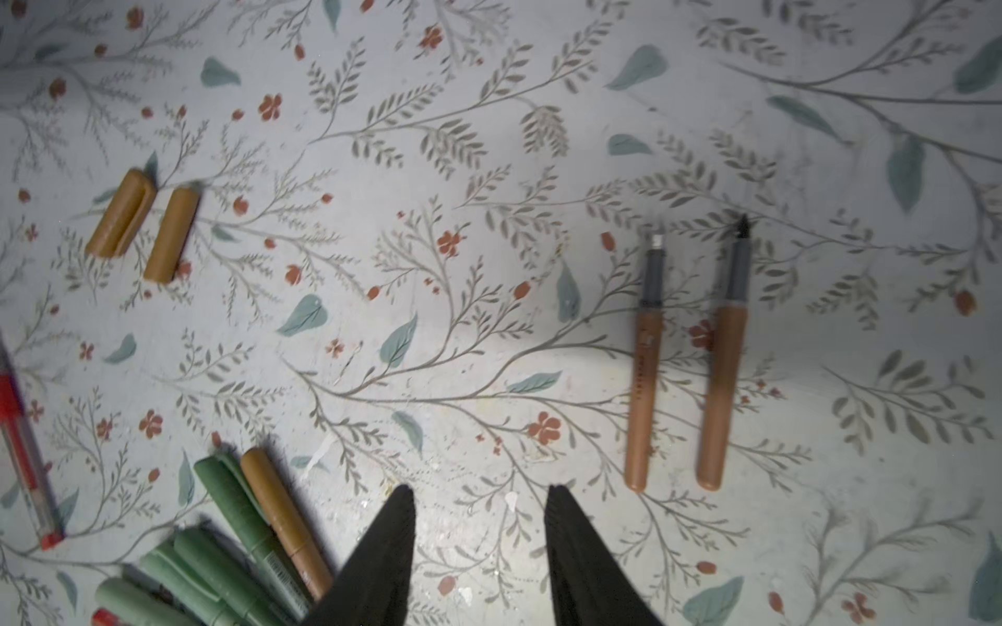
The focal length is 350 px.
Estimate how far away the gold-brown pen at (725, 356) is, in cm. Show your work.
Real size ≈ 12.1 cm
Edges: (706, 488), (746, 216)
Size in the image = √((746 - 706)² + (488 - 216)²) = 275 px
Depth = focal length × real size / size in the image = 350 × 12.1 / 275 = 15.4 cm
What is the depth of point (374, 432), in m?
0.20
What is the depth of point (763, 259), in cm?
17.1
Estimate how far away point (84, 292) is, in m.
0.24
